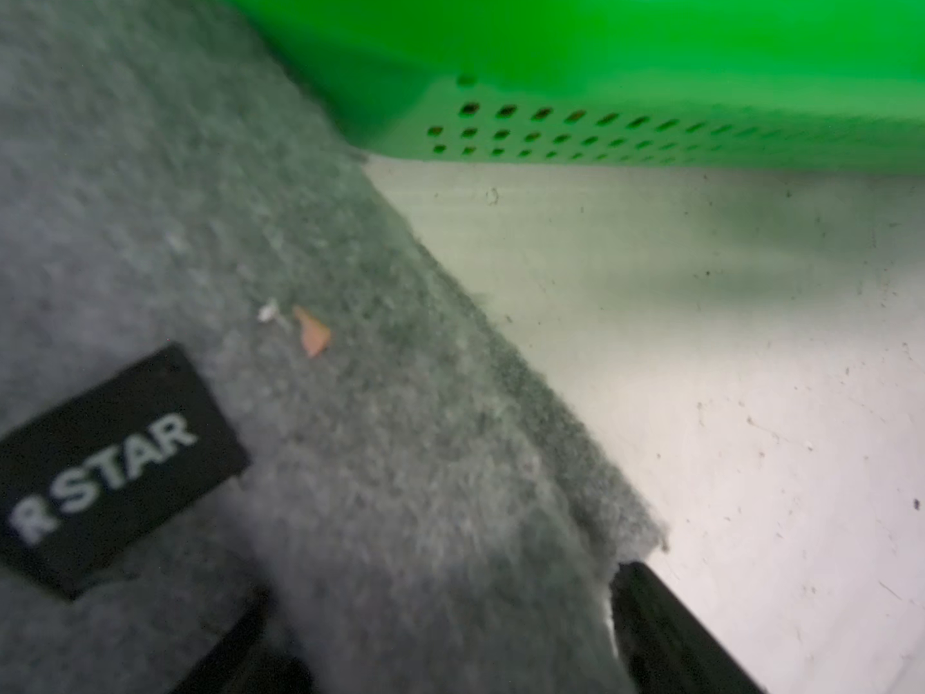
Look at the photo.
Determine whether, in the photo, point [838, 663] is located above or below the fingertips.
below
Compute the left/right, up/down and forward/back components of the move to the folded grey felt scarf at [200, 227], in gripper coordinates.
4.7 cm left; 7.1 cm up; 1.1 cm forward
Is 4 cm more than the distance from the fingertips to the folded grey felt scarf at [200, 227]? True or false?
false
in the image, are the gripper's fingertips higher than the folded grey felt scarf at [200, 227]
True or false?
false
